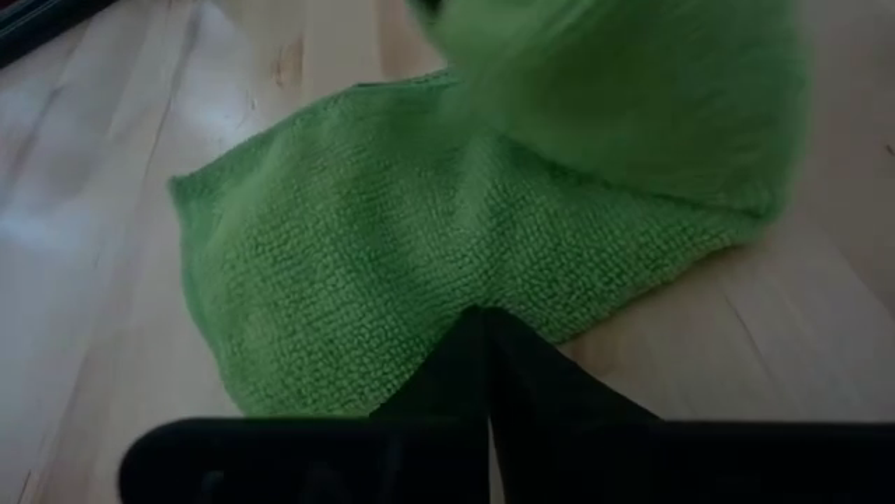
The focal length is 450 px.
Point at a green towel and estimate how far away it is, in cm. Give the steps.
Location: (520, 182)
Edge pixels: (185, 284), (801, 60)
Size in the image = sqrt((801 - 185)**2 + (284 - 60)**2) = 655 px
Actual size ~ 16.2 cm
Distance = focal length * actual size / size in the image = 450 * 16.2 / 655 = 11.1 cm
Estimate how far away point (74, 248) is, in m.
0.211
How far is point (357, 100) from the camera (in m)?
0.137
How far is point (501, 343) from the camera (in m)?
0.085
